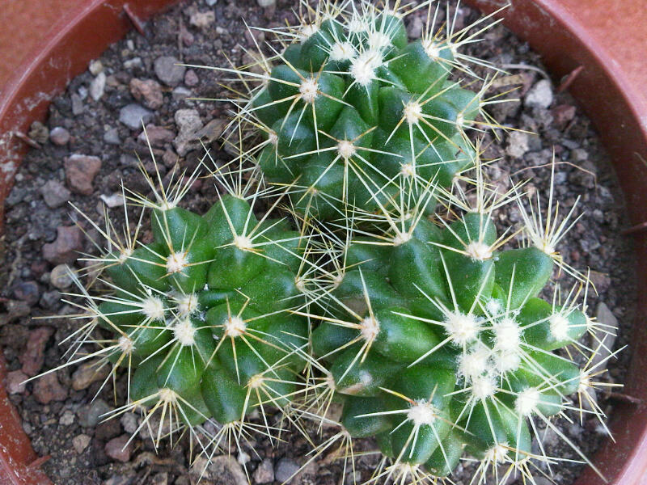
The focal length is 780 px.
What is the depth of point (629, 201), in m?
0.158
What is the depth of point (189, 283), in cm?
12.2
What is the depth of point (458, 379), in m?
0.113
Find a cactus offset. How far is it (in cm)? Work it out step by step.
Pixel: (198, 314)
Opposite edges: (171, 178), (227, 447)
Span in the image = sqrt((227 - 171)**2 + (447 - 178)**2) = 275 px
True span ~ 4.4 cm
Depth = focal length * true span / span in the image = 780 * 4.4 / 275 = 12.5 cm
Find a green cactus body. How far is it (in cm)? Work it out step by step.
Pixel: (448, 345)
Opposite edges: (331, 294), (577, 389)
Span in the image = sqrt((577 - 331)**2 + (389 - 294)**2) = 264 px
True span ~ 3.8 cm
Depth = focal length * true span / span in the image = 780 * 3.8 / 264 = 11.2 cm
